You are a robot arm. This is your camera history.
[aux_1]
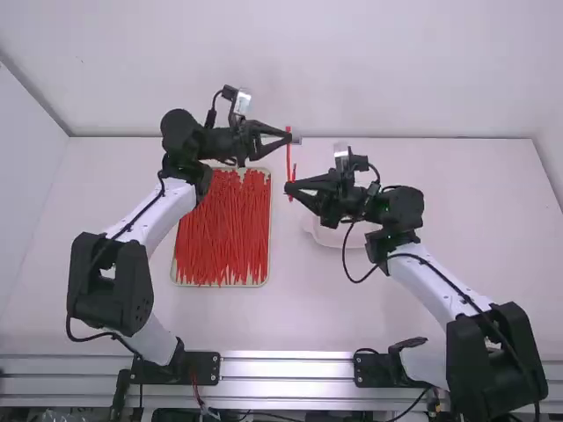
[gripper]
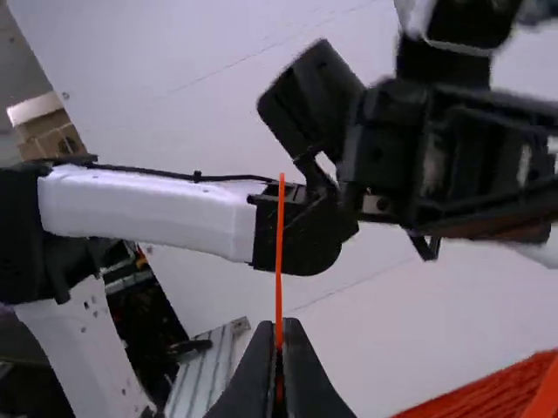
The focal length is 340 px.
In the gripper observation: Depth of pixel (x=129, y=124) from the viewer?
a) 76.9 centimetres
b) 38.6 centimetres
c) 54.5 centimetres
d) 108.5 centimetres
a
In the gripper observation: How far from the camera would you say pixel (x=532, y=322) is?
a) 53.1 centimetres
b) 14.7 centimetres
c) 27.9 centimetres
a
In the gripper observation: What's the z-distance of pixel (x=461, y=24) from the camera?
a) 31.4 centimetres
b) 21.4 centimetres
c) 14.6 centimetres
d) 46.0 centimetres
c
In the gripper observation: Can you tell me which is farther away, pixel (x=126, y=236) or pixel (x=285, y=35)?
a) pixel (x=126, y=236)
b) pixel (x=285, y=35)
b
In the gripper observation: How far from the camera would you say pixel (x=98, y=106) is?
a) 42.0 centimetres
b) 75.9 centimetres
b
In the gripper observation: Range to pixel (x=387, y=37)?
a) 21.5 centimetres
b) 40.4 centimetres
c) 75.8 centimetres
c
